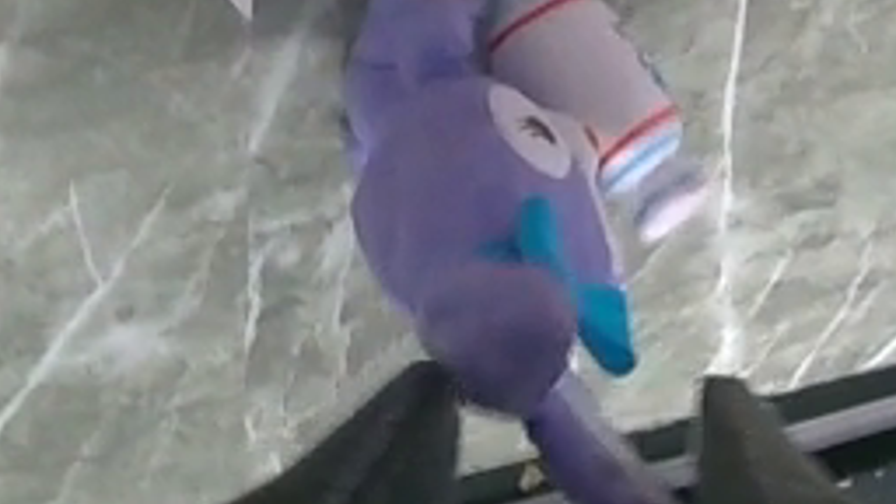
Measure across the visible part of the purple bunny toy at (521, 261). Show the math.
Physical size ~ 2.6 cm
Endpoints: (390, 300), (608, 237)
Apparent size = sqrt((608 - 390)**2 + (300 - 237)**2) = 227 px
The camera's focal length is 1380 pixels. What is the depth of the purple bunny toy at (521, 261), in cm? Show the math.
Distance = focal length * physical size / apparent size = 1380 * 2.6 / 227 = 15.8 cm
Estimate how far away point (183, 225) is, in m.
0.197
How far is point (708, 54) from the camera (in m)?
0.225
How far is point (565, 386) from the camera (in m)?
0.139
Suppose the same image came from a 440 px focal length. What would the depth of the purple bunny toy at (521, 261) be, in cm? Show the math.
Distance = focal length * physical size / apparent size = 440 * 2.6 / 227 = 5.0 cm
